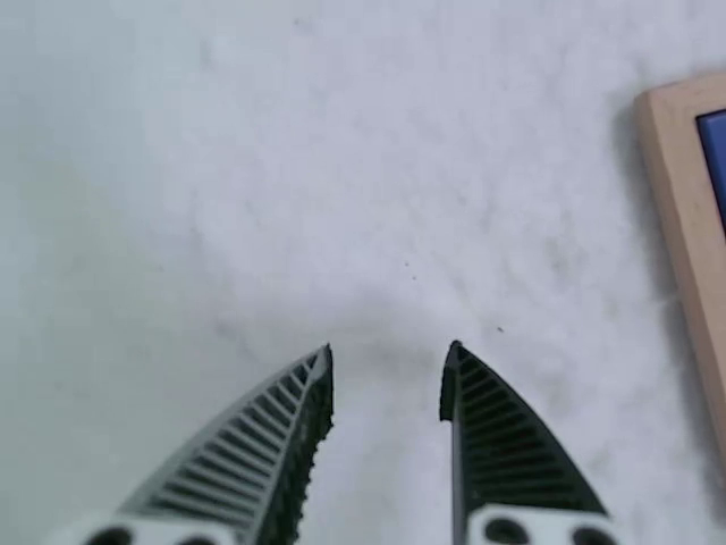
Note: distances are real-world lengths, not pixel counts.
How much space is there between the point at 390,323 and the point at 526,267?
3.9 centimetres

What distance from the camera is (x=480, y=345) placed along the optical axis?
0.454 ft

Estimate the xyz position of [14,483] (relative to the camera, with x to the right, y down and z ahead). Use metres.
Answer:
(-0.104, 0.063, 0.152)

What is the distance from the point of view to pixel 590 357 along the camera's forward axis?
136 millimetres

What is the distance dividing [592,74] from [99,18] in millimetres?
138

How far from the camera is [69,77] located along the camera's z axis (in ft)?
0.487

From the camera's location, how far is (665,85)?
127 millimetres

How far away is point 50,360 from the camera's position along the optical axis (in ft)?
0.494

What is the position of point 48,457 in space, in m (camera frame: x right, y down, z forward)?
(-0.093, 0.054, 0.151)

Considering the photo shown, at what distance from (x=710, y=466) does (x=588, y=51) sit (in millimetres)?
113

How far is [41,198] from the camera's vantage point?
5.90 inches

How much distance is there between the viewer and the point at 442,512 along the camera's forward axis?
139 mm

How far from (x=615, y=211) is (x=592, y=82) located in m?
0.034

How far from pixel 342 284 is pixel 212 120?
5.9 centimetres

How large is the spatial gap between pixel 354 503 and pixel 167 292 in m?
0.079

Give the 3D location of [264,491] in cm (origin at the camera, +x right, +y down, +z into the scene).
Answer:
(-1.6, 3.6, 8.5)

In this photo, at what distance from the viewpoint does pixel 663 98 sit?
4.97 inches

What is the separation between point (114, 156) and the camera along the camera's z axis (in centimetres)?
14.8
